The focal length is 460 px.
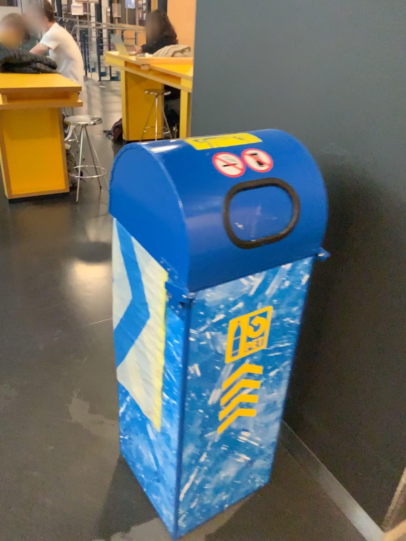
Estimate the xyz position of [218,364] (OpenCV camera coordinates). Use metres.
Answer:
(0.04, 0.22, 1.07)

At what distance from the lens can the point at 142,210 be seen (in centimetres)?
99

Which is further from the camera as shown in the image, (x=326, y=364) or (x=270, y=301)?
(x=326, y=364)

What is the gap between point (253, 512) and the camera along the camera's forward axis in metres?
1.41

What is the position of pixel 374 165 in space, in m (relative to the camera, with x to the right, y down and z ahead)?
(0.40, -0.25, 1.07)

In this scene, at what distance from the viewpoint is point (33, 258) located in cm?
274

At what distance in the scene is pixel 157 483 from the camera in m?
1.37

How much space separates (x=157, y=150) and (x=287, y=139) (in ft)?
1.02

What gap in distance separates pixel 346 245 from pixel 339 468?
713 millimetres

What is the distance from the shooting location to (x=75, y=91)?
291 cm

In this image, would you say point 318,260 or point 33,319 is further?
point 33,319

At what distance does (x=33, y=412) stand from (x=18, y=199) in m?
2.21

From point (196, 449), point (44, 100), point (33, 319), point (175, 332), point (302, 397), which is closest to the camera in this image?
point (175, 332)

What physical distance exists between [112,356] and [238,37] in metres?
1.18

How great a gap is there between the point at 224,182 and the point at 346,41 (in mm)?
498

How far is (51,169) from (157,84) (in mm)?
1522

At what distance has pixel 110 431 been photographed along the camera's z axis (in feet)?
5.40

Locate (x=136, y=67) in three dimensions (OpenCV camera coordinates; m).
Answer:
(-0.66, -2.00, 4.50)

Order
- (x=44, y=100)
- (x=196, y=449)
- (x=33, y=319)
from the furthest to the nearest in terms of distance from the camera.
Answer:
(x=44, y=100)
(x=33, y=319)
(x=196, y=449)

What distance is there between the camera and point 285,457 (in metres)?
1.59

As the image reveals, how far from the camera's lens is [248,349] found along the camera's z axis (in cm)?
113

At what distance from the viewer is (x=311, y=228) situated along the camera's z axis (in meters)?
1.01

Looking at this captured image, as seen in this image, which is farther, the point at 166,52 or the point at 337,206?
the point at 166,52
